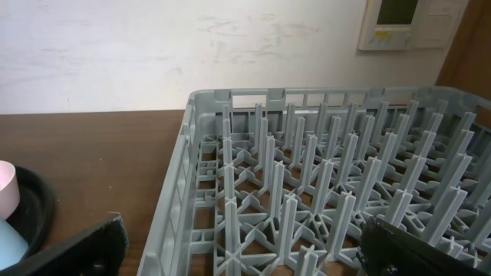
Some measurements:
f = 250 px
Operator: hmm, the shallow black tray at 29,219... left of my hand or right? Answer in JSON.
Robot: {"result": "left"}
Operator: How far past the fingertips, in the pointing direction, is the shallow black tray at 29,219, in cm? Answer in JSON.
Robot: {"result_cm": 16.2}
